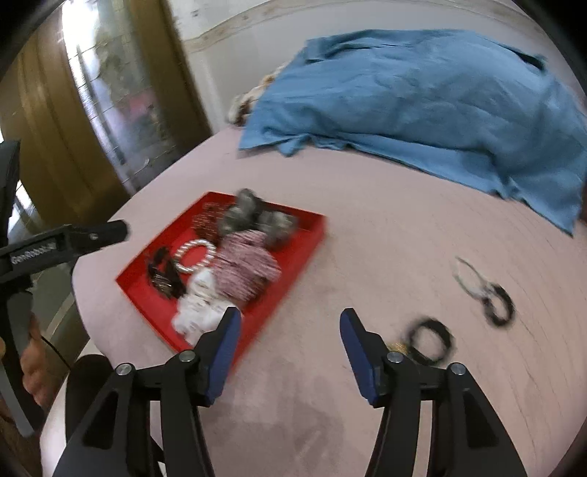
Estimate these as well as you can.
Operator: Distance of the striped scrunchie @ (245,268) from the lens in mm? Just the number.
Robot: 220
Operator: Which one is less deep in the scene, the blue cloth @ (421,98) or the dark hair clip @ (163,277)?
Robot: dark hair clip
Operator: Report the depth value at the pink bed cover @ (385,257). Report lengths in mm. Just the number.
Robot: 267
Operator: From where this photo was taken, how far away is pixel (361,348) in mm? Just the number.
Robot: 82
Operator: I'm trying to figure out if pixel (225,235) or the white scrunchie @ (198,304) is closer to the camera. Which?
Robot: white scrunchie @ (198,304)
